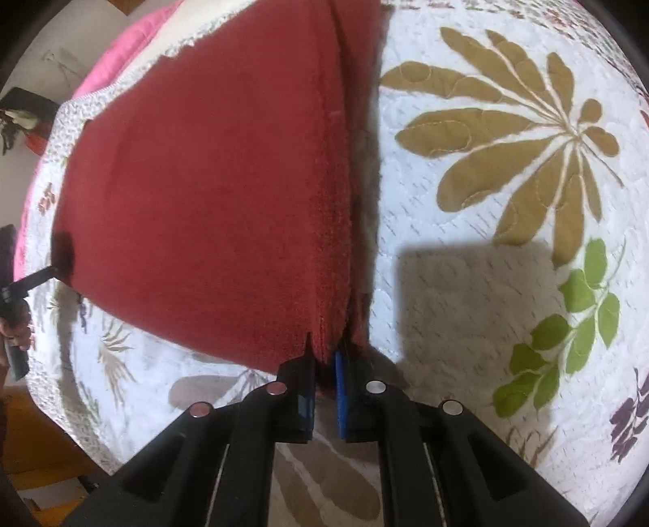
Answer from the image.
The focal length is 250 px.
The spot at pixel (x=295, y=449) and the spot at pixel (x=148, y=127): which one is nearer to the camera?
The spot at pixel (x=295, y=449)
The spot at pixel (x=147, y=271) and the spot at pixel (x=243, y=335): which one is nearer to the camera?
The spot at pixel (x=243, y=335)
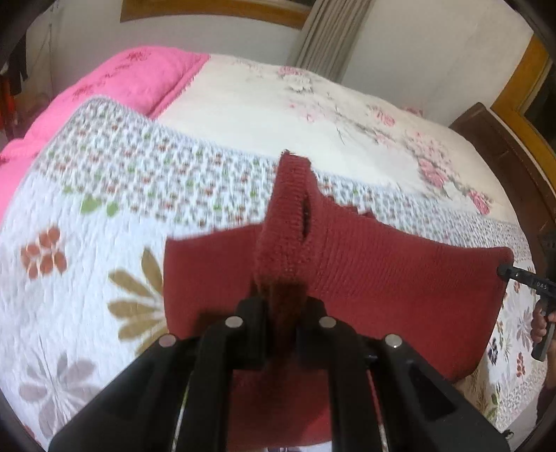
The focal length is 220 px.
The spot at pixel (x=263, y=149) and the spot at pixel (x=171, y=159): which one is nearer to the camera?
The spot at pixel (x=171, y=159)
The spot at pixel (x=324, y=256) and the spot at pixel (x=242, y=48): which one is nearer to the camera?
The spot at pixel (x=324, y=256)
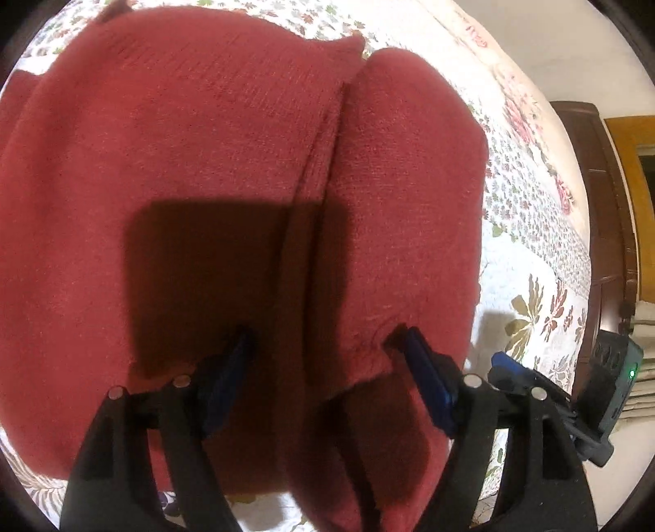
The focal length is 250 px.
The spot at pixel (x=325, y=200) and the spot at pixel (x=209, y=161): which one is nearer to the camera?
The spot at pixel (x=209, y=161)
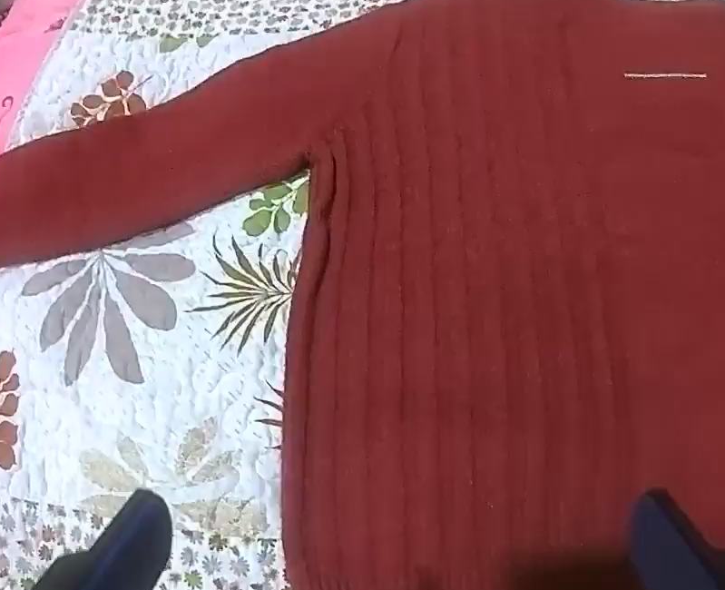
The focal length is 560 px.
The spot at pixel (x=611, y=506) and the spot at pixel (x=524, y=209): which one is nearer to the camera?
The spot at pixel (x=611, y=506)
